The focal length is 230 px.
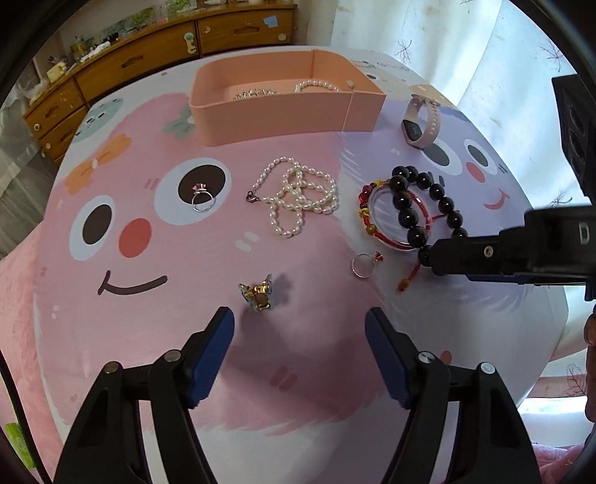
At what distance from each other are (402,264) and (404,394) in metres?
0.11

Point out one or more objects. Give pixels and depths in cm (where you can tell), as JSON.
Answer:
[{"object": "silver ring", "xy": [203, 199]}, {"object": "heaped pearl necklace", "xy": [296, 195]}, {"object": "pale watch", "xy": [421, 123]}, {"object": "cartoon tablecloth", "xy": [149, 335], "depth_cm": 12.3}, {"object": "pearl strand", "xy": [317, 83]}, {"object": "pink tray", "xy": [276, 115], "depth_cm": 17.2}]

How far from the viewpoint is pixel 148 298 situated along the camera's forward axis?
13.2 centimetres

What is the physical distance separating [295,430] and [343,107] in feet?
0.83

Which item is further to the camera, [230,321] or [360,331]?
[360,331]

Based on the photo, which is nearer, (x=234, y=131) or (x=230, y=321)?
(x=230, y=321)

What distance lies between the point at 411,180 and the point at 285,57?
0.709 feet

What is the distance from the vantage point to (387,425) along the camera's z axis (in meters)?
0.11

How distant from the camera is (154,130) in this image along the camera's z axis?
19.7cm

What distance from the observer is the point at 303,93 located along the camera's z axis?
0.509 feet

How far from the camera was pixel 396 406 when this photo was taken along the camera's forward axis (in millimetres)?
116

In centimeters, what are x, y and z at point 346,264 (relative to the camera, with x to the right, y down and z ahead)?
(3.4, 0.8, 15.2)

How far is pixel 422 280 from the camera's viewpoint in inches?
5.93

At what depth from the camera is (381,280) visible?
0.15 m

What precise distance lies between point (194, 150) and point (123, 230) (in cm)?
9.7

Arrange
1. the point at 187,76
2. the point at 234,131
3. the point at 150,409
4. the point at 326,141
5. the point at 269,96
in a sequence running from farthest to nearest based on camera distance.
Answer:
1. the point at 187,76
2. the point at 326,141
3. the point at 234,131
4. the point at 269,96
5. the point at 150,409

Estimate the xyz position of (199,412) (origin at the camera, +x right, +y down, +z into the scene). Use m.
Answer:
(-0.061, 0.100, 0.108)

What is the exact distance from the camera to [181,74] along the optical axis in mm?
258
